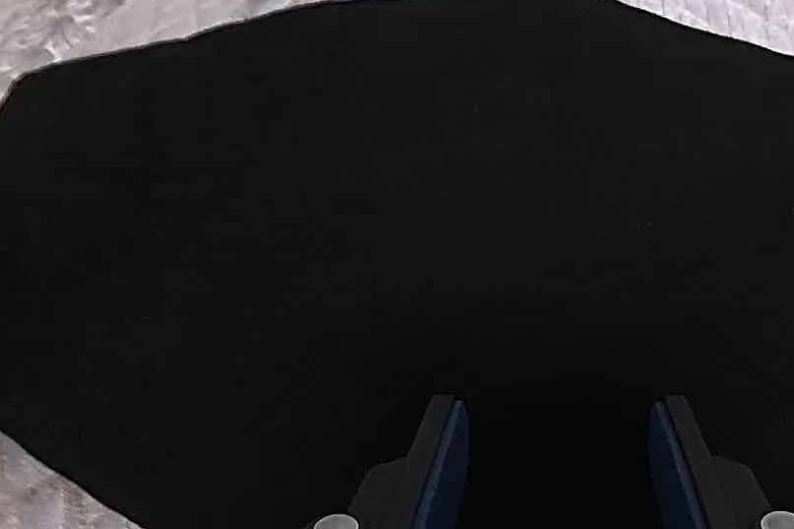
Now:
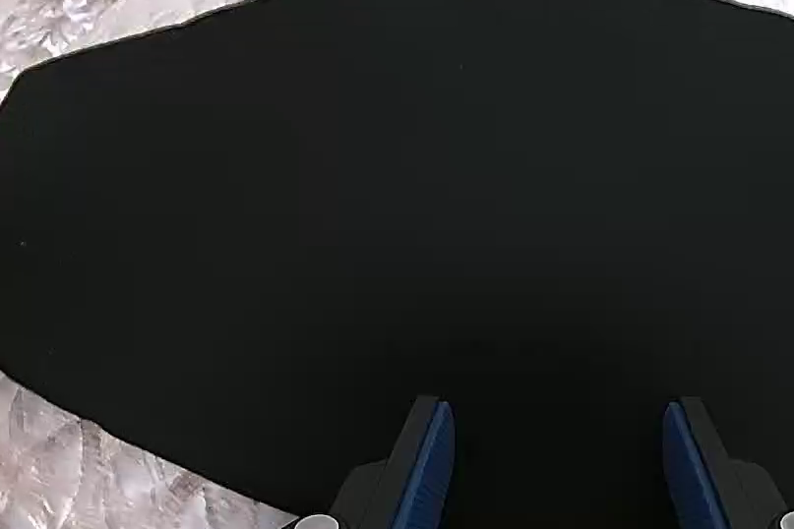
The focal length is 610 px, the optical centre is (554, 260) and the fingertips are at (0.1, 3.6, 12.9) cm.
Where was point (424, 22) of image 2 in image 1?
[437, 55]
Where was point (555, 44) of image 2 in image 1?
[576, 88]
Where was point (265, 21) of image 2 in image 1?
[268, 42]
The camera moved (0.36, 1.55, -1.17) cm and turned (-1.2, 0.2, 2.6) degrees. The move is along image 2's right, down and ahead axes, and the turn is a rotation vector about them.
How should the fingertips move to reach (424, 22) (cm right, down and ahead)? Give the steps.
Match in image 1: (437, 55)
Lens distortion: too large to triangulate
Depth ≈ 21.4 cm
Right of the camera ≈ -4.9 cm
Down from the camera ≈ -9.0 cm
From the fingertips = (right, down, depth) - fingertips = (-4.9, -9.0, 21.4) - (0.1, 3.6, 12.9) = (-5.0, -12.6, 8.5) cm
Would closing now pinch that exact spot? no
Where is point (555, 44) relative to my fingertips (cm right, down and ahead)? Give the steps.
Match in image 1: (576, 88)
Lens distortion: too large to triangulate
Depth ≈ 20.1 cm
Right of the camera ≈ 0.0 cm
Down from the camera ≈ -7.4 cm
From the fingertips = (right, down, depth) - fingertips = (0.0, -7.4, 20.1) - (0.1, 3.6, 12.9) = (-0.1, -11.0, 7.2) cm
Would closing now pinch that exact spot? no
